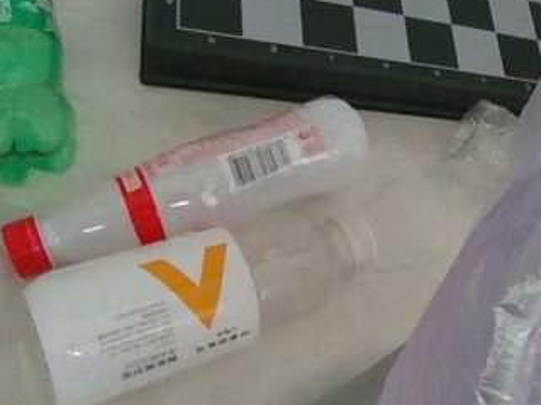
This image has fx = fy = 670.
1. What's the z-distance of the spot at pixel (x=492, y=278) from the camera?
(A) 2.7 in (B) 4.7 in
B
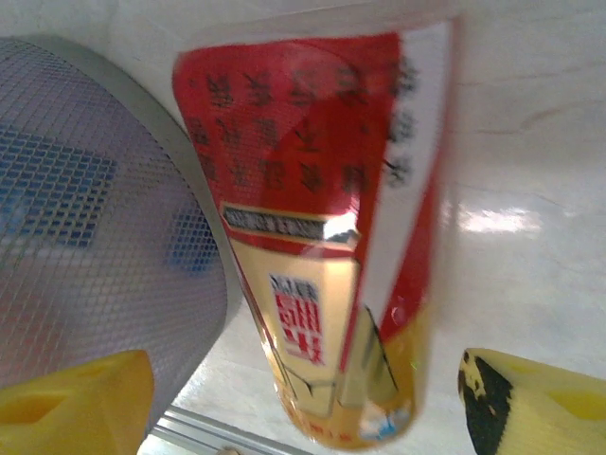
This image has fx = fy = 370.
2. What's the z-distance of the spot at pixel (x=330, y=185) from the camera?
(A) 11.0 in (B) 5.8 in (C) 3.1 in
C
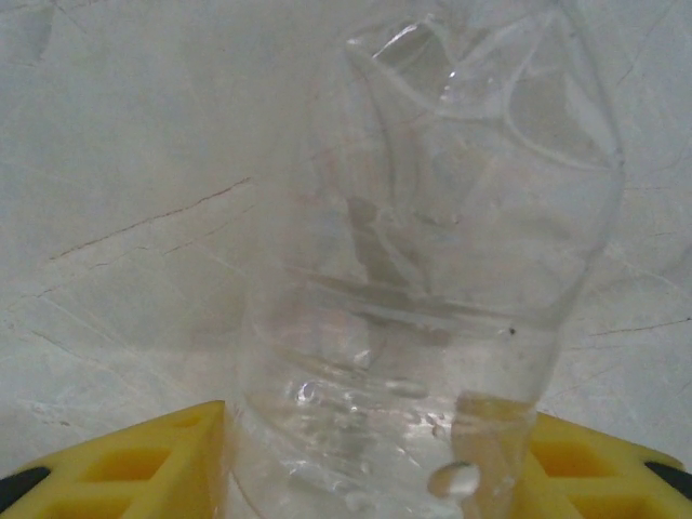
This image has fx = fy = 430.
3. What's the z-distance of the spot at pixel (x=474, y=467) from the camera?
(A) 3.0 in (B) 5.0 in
A
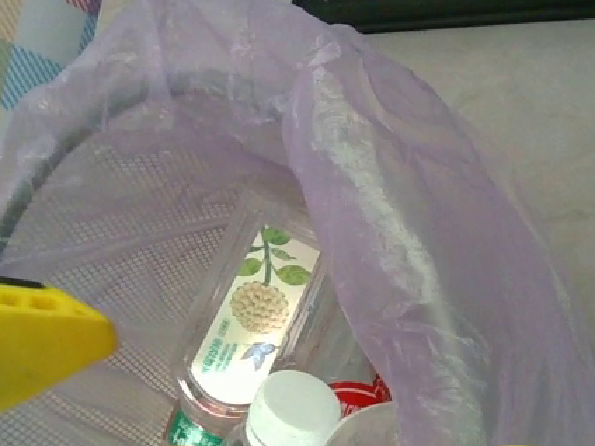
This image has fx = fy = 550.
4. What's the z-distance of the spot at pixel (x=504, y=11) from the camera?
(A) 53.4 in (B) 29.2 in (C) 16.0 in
C
